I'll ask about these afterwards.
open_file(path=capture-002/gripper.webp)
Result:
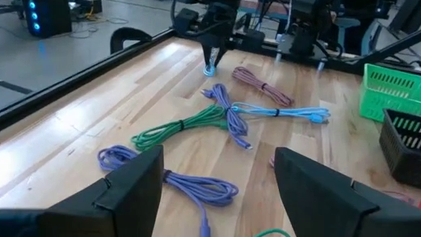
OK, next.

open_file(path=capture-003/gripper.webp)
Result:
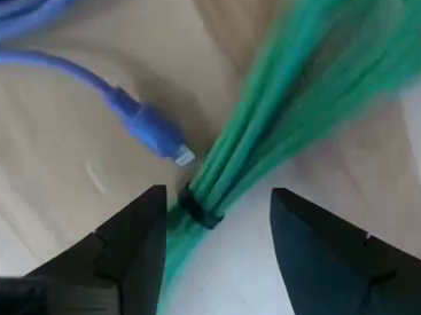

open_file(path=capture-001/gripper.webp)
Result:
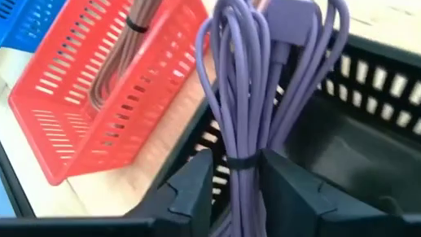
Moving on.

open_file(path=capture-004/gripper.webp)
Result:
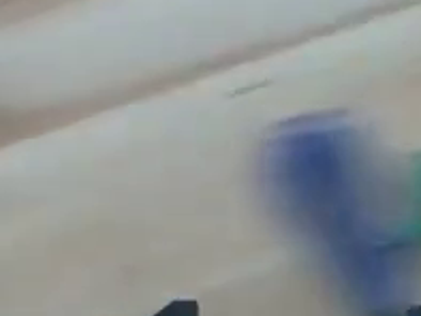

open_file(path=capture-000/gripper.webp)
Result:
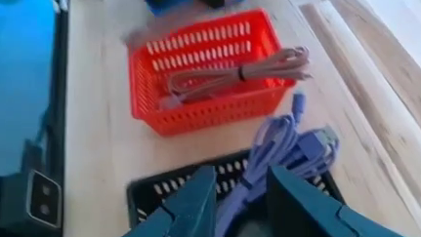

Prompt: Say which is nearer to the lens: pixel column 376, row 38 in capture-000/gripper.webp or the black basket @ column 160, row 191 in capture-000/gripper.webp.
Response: black basket @ column 160, row 191 in capture-000/gripper.webp

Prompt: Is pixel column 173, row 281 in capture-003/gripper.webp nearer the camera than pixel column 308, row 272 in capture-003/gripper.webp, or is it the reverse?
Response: pixel column 308, row 272 in capture-003/gripper.webp

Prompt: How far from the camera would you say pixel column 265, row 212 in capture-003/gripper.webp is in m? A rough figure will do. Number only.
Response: 0.12

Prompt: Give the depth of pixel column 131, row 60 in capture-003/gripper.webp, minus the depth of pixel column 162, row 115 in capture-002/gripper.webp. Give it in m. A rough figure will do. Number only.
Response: -0.32

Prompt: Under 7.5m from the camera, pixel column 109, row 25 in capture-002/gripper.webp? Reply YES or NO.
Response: YES

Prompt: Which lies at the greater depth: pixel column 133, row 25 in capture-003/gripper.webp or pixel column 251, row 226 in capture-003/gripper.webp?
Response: pixel column 251, row 226 in capture-003/gripper.webp

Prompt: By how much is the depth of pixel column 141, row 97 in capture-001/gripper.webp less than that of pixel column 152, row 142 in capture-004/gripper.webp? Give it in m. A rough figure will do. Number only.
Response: 0.13

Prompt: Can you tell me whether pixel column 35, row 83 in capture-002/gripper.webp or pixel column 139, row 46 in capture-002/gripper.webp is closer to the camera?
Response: pixel column 139, row 46 in capture-002/gripper.webp

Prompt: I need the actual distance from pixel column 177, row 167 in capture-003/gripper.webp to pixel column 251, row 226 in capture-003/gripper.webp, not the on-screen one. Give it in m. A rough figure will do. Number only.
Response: 0.03

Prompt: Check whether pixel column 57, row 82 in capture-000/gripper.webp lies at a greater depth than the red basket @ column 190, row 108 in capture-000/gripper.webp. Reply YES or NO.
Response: YES

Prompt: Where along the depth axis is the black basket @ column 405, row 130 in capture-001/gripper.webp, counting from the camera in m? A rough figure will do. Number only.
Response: 0.12

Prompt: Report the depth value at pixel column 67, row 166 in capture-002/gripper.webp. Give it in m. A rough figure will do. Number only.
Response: 0.30

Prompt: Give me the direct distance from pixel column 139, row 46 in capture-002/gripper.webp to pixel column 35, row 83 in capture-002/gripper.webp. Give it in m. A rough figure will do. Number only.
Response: 2.06

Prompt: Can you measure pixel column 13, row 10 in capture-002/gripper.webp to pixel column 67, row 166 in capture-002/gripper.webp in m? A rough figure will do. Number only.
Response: 3.72

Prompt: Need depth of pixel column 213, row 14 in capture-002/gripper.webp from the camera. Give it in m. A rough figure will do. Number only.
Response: 0.50

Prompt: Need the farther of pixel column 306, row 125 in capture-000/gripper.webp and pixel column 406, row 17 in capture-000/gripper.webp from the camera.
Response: pixel column 406, row 17 in capture-000/gripper.webp

